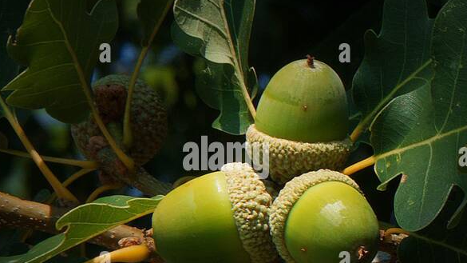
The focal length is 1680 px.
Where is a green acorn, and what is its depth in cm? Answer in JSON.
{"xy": [301, 121], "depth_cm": 32.9}
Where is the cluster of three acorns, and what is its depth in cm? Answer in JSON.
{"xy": [302, 202], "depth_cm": 31.9}
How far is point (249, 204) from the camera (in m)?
0.33
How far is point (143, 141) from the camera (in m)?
0.36
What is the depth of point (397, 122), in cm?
32.9
